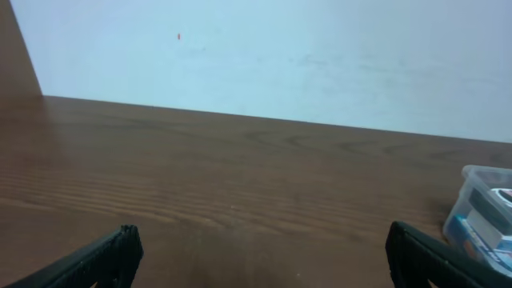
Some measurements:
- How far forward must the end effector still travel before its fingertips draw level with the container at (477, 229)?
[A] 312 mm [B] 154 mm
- [B]
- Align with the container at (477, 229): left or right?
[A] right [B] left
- [A]
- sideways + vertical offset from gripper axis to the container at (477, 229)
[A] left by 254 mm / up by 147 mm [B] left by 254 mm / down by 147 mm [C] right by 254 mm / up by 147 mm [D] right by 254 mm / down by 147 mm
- [D]
